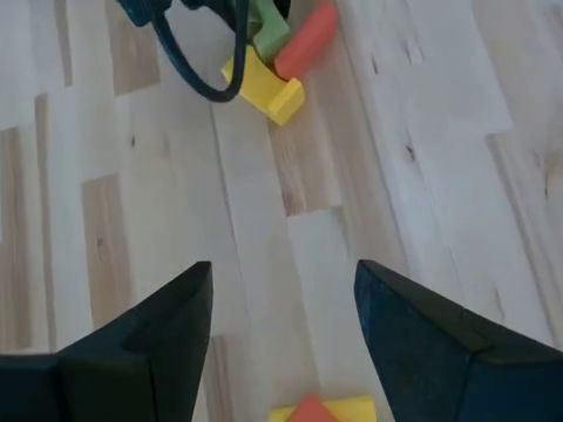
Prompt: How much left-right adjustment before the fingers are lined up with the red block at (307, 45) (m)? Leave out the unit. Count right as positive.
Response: 0.035

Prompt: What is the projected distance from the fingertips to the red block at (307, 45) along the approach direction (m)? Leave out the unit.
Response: 0.223

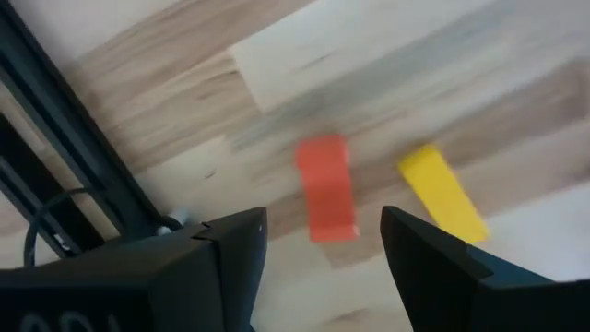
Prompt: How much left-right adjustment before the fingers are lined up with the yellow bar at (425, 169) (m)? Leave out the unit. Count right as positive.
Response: 0.069

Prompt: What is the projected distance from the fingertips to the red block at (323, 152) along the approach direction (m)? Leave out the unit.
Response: 0.083

